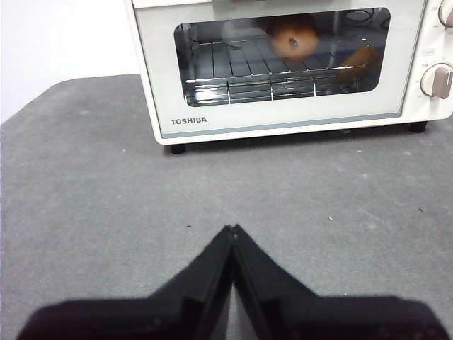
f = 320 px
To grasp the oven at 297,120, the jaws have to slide right.
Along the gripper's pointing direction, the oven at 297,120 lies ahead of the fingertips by 277 millimetres.
